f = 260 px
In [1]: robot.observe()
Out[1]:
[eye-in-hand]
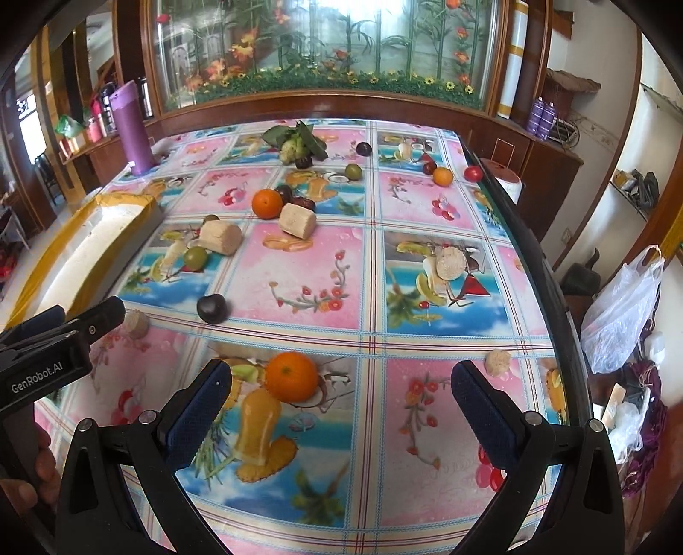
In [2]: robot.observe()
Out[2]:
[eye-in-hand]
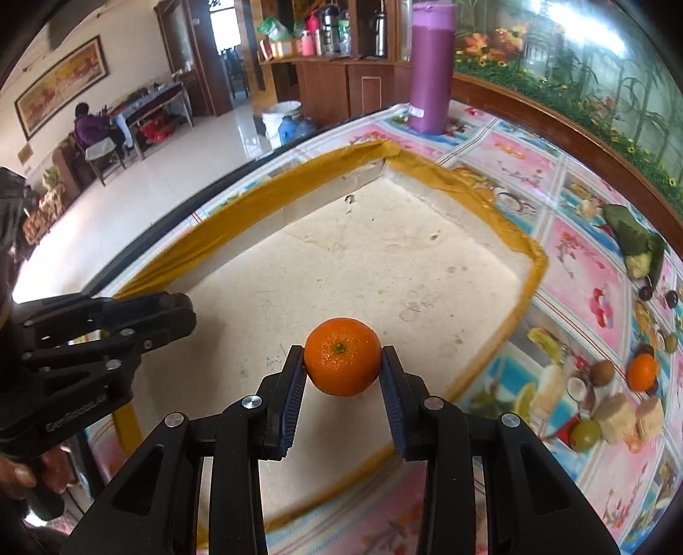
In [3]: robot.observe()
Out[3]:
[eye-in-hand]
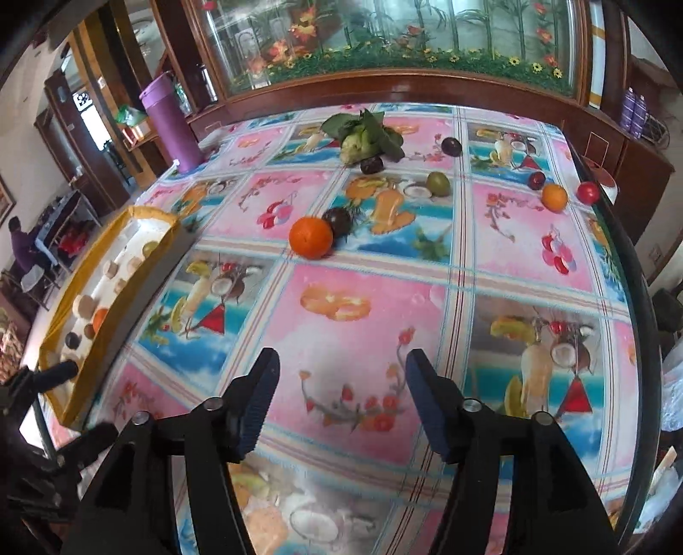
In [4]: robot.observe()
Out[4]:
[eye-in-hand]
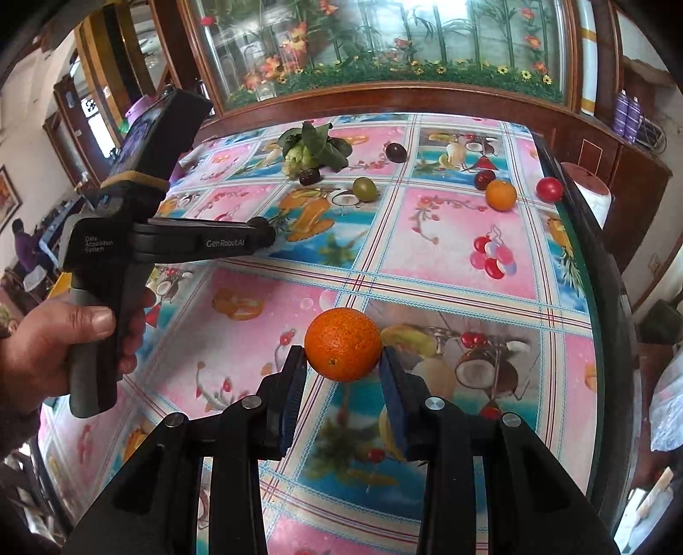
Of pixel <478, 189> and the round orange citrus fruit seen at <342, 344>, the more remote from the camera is pixel <478, 189>.
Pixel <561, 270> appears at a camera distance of 16 centimeters.
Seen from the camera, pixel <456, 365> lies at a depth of 14 centimeters.
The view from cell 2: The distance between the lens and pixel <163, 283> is 17 centimeters.
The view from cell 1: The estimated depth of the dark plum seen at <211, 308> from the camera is 20 centimeters.
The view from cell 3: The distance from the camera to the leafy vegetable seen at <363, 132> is 28 centimeters.
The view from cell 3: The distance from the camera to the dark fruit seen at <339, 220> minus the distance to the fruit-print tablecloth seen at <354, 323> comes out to 4 centimeters.
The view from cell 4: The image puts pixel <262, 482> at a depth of 11 centimeters.
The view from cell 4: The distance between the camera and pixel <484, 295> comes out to 16 centimeters.
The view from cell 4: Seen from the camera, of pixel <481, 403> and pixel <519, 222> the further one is pixel <519, 222>.
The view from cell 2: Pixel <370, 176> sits 24 centimeters from the camera.
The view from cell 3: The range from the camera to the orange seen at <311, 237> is 20 centimeters.
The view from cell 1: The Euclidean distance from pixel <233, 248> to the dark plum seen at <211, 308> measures 8 centimeters.
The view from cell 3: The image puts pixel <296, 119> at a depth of 42 centimeters.
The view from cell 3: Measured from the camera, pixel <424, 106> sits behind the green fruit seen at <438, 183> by 11 centimeters.
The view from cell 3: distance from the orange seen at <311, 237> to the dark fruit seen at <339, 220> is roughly 3 centimeters
